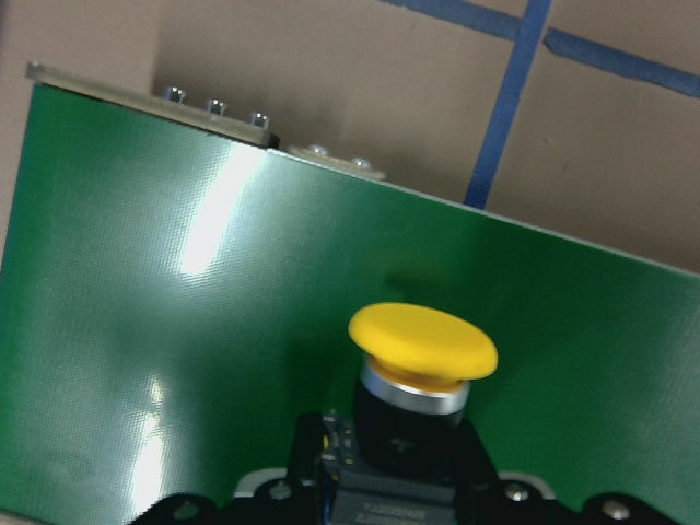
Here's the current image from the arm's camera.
true distance pixel (x=321, y=93) to pixel (x=271, y=234) - 90 mm.
real distance pixel (x=69, y=316) to pixel (x=399, y=382) - 115 mm.
depth reading for pixel (x=69, y=316) - 172 mm.
